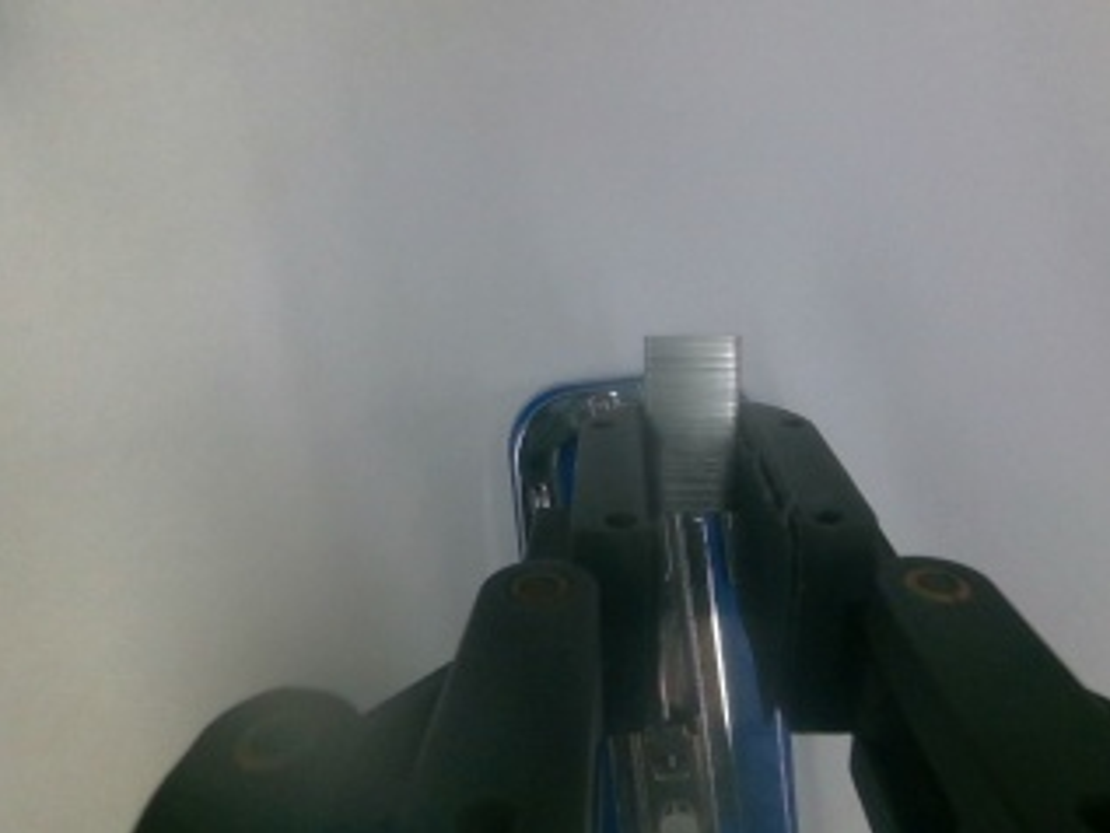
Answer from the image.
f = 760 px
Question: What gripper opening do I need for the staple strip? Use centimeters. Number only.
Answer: 1.1

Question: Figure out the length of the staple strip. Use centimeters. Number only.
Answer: 2.3

